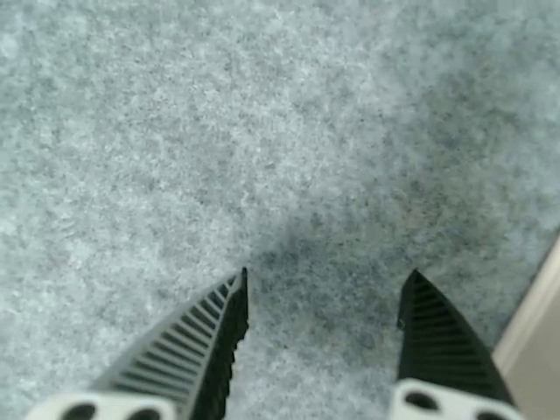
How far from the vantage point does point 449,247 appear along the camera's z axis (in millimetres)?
143

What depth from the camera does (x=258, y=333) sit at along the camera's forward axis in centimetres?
15.2

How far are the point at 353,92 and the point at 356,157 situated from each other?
0.02 meters

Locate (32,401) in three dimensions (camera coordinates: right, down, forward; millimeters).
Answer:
(-100, 80, 164)

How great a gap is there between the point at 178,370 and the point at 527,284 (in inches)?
5.02

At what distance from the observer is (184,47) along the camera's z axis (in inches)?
5.04

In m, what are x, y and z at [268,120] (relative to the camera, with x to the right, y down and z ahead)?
(-0.002, -0.029, 0.133)

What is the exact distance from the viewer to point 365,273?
14.5 centimetres

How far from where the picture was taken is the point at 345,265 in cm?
14.5

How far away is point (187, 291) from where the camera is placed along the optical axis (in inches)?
5.81

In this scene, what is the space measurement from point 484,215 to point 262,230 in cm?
7.8

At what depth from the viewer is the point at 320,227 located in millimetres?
142

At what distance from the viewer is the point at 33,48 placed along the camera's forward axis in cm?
12.8

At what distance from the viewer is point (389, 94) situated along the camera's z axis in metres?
0.13

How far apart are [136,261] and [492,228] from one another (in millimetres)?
128

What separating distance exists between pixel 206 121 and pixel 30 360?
12.0 cm

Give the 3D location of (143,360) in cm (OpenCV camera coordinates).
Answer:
(-2.8, 3.3, 8.6)

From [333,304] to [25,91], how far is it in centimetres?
13.0
